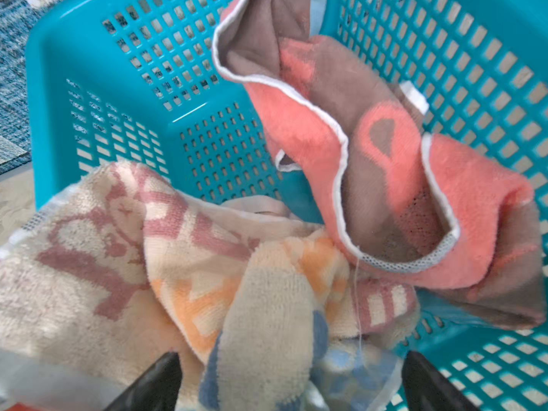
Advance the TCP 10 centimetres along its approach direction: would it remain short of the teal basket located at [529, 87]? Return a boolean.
false
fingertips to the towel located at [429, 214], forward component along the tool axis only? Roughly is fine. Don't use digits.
seven centimetres
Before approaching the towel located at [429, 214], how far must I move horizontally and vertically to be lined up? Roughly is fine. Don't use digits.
eight centimetres right, two centimetres up
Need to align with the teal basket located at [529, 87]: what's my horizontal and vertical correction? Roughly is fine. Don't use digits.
twelve centimetres right, nine centimetres up
